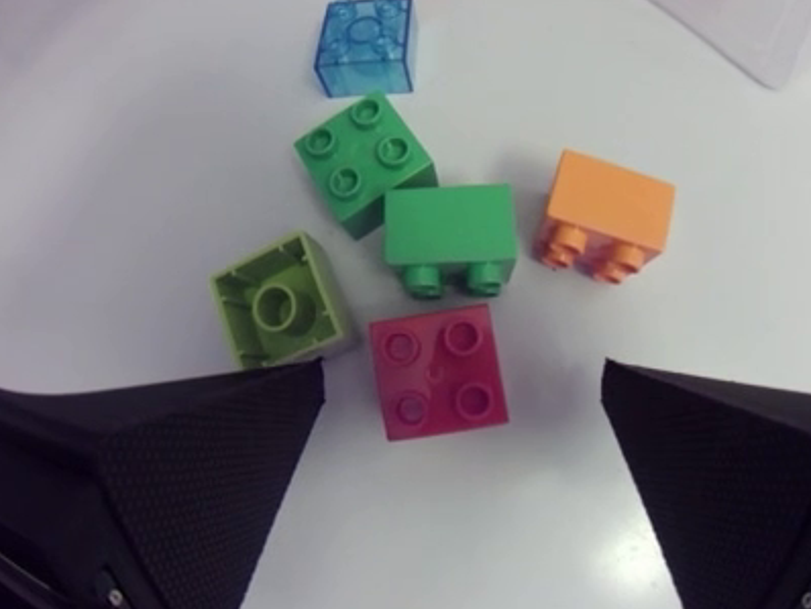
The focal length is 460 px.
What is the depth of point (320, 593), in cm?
11.4
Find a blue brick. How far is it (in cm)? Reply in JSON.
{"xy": [369, 43], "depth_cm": 13.9}
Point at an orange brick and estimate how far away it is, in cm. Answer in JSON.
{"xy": [610, 216], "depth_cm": 11.0}
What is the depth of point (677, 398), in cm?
7.3
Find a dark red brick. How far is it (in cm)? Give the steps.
Pixel: (439, 369)
Opposite edges: (374, 383), (497, 363)
Size in the image = sqrt((497 - 374)^2 + (383 - 363)^2) = 125 px
True size ≈ 3.2 cm
Distance = focal length * true size / size in the image = 460 * 3.2 / 125 = 11.8 cm
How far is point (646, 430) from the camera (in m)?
0.08
